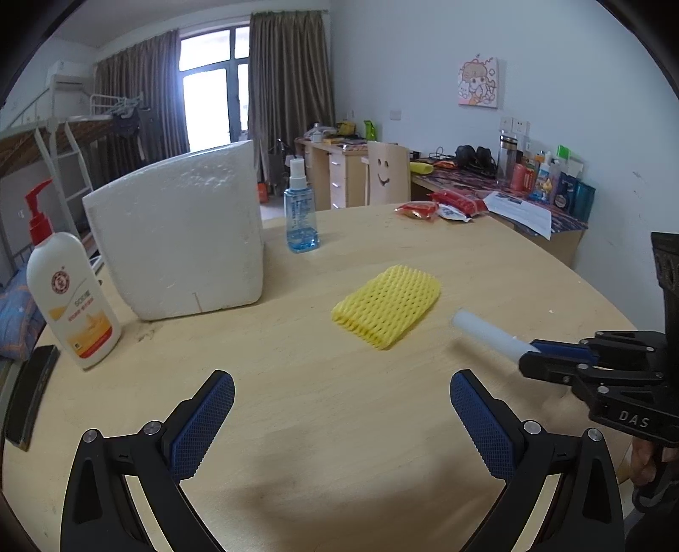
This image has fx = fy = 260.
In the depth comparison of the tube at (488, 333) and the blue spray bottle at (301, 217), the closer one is the tube.
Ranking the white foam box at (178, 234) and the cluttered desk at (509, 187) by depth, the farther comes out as the cluttered desk.
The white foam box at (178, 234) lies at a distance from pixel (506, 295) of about 36.1 centimeters.
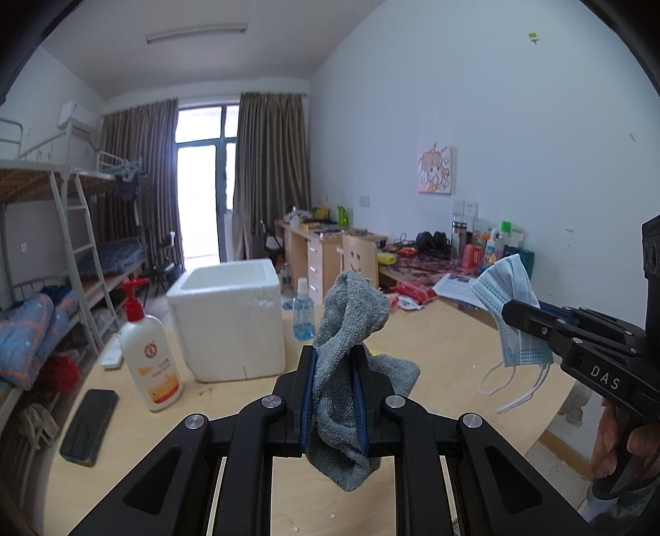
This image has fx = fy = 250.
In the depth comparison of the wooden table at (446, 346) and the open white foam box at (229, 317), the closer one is the open white foam box.
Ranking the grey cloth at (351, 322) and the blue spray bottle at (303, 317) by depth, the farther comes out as the blue spray bottle.
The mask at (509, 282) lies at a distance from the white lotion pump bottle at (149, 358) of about 40.6 centimeters.
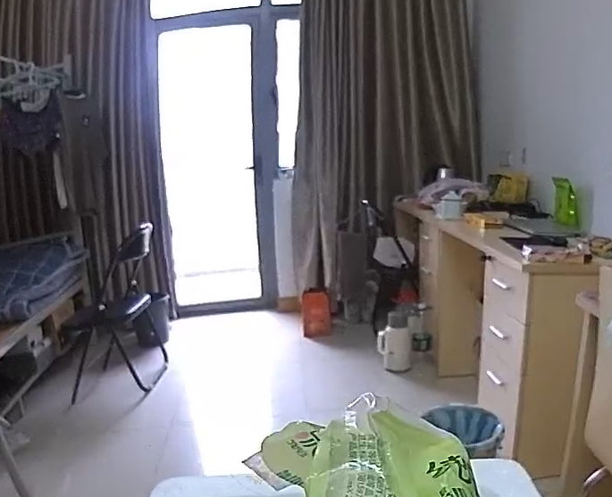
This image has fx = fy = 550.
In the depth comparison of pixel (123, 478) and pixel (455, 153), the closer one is pixel (123, 478).
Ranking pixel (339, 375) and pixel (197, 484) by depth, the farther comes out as pixel (339, 375).
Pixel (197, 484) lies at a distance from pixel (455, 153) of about 331.7 centimeters.
